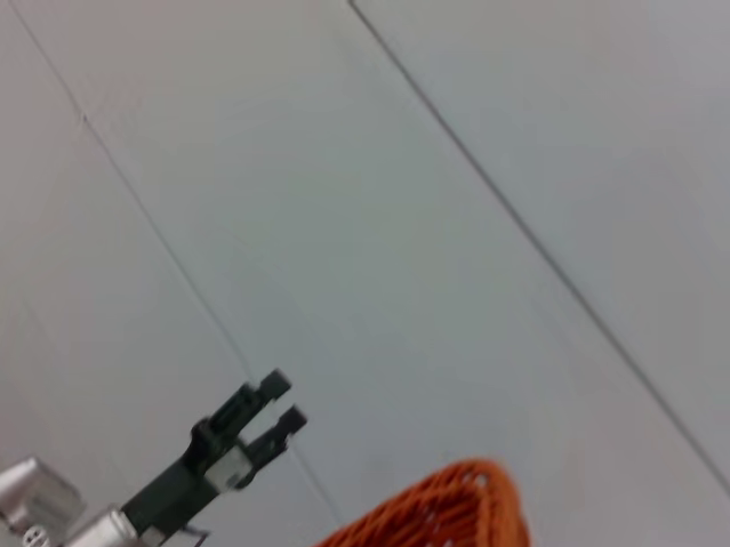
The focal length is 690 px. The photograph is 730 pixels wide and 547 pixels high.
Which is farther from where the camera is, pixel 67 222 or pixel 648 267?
pixel 67 222

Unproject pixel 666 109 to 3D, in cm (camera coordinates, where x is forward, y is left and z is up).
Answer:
(48.2, -20.9, 11.4)

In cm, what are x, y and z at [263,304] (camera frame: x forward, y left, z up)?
(63.9, 9.4, -2.9)

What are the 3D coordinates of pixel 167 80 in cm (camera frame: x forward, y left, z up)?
(66.0, 18.6, 18.2)

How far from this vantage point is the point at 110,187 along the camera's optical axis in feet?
2.245

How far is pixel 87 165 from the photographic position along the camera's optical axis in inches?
27.27

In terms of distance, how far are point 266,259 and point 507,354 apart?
0.760ft

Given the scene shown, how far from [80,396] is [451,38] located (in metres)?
0.503

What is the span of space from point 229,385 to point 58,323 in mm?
198

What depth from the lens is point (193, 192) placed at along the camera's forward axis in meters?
0.652

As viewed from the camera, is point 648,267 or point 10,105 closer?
point 648,267

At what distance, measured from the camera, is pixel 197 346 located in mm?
665

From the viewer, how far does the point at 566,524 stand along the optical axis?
1.889 feet

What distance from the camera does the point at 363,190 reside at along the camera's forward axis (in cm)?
59.8

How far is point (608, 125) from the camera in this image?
0.499m

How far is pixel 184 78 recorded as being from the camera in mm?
654

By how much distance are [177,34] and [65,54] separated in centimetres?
13.0

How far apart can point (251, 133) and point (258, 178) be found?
4.2cm

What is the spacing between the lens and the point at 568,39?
510 millimetres

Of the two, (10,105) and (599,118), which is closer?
(599,118)

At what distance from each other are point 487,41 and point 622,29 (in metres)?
0.103
